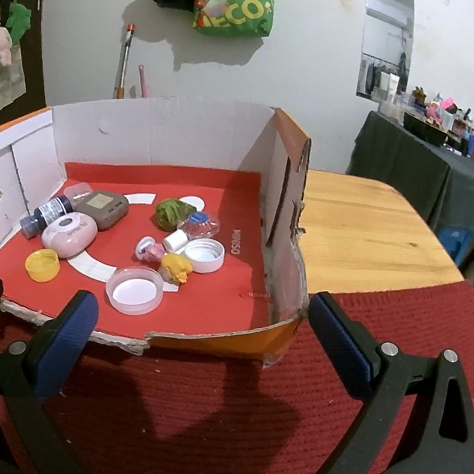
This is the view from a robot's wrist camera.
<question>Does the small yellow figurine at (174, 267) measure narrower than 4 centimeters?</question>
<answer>yes</answer>
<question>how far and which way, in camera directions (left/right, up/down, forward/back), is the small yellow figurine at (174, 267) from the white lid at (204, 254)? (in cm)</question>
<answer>2.2 centimeters left / 0.6 centimeters down / 2.6 centimeters back</answer>
